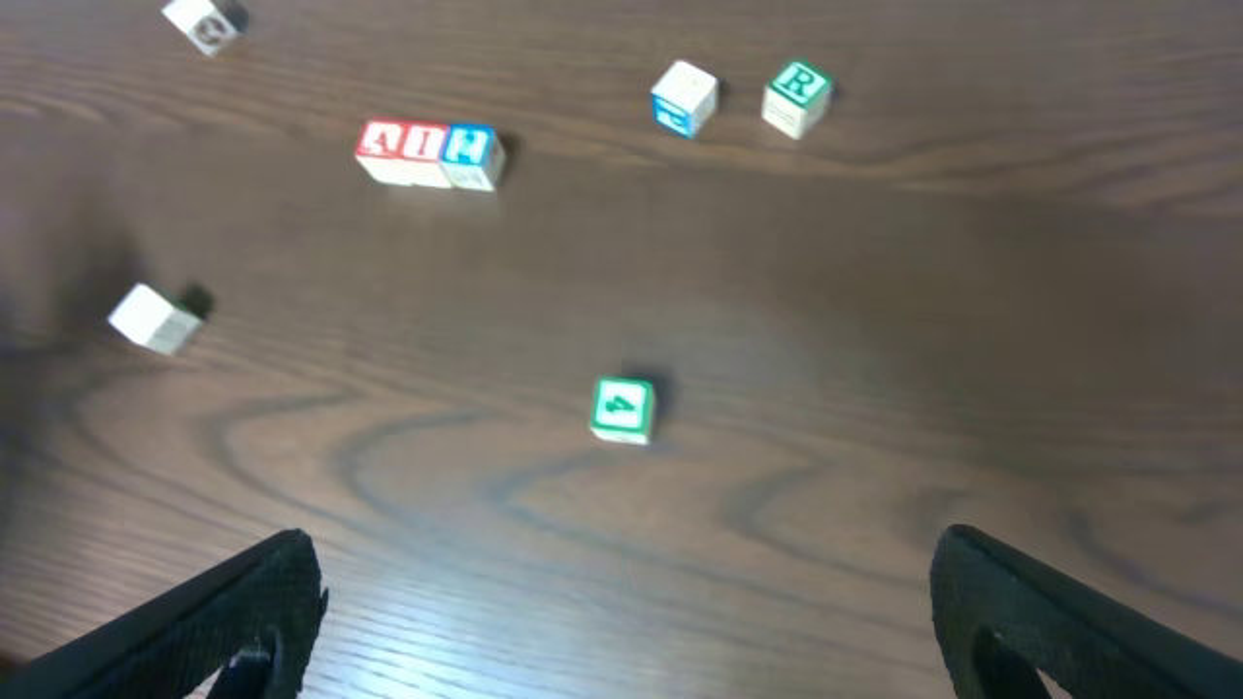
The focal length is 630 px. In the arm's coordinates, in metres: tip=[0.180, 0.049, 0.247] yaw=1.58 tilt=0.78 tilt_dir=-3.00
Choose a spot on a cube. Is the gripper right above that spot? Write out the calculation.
Cube: pixel (684, 94)
Spot straight below the gripper: (682, 571)
Error right in the image ~ 0.012 m
Error up in the image ~ 0.283 m
Image right, in the arm's axes = (cos(yaw), sin(yaw)) = (cos(1.58), sin(1.58)) = (-0.009, 1.000)
Image up, in the arm's axes = (-sin(yaw), cos(yaw)) = (-1.000, -0.009)
Move = error right * image right + error up * image up = 0.012 * (-0.009, 1.000) + 0.283 * (-1.000, -0.009) = (-0.283, 0.009) m
New position = tip + move = (0.180, 0.049) + (-0.283, 0.009) = (-0.103, 0.058) m
Distance to move = sqrt((-0.283)**2 + 0.009**2) = 0.283 m
Lined up (within 0.02 m)? 0.283 >= 0.02, so no
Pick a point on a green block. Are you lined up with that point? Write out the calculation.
Green block: pixel (801, 84)
Spot straight below the gripper: (682, 571)
Error right in the image ~ 0.084 m
Error up in the image ~ 0.282 m
Image right, in the arm's axes = (cos(yaw), sin(yaw)) = (cos(1.58), sin(1.58)) = (-0.009, 1.000)
Image up, in the arm's axes = (-sin(yaw), cos(yaw)) = (-1.000, -0.009)
Move = error right * image right + error up * image up = 0.084 * (-0.009, 1.000) + 0.282 * (-1.000, -0.009) = (-0.283, 0.081) m
New position = tip + move = (0.180, 0.049) + (-0.283, 0.081) = (-0.103, 0.130) m
Distance to move = sqrt((-0.283)**2 + 0.081**2) = 0.294 m
Lined up (within 0.02 m)? 0.294 >= 0.02, so no
